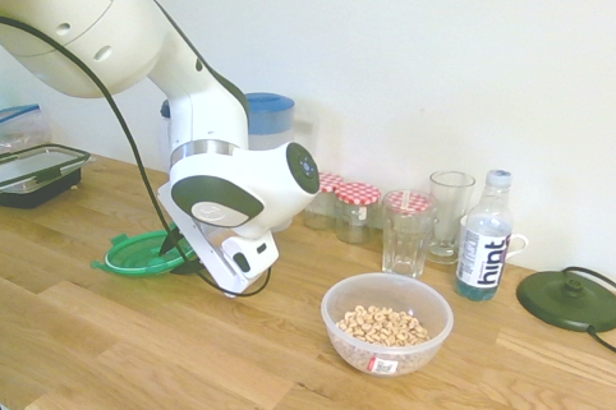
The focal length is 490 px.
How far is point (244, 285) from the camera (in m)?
0.713
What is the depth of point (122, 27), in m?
0.355
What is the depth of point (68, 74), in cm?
36.3
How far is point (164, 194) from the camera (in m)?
0.734
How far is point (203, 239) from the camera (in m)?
0.729
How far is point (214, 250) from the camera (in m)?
0.728
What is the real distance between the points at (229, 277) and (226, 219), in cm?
17.0
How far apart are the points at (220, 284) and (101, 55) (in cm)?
43.9
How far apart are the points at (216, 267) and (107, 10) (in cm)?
44.1
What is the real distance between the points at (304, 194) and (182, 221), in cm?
23.7
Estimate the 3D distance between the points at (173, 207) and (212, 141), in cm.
20.8
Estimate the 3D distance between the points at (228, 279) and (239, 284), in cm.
2.6
